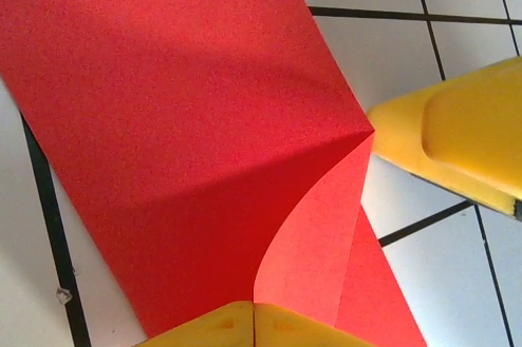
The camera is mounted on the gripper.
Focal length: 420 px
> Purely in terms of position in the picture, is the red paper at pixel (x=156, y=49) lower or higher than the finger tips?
Higher
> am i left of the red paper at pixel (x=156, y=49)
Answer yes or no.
No
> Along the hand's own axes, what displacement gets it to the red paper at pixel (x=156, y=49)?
Left 28 mm, up 50 mm, forward 62 mm
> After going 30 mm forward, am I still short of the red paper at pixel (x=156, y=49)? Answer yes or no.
Yes
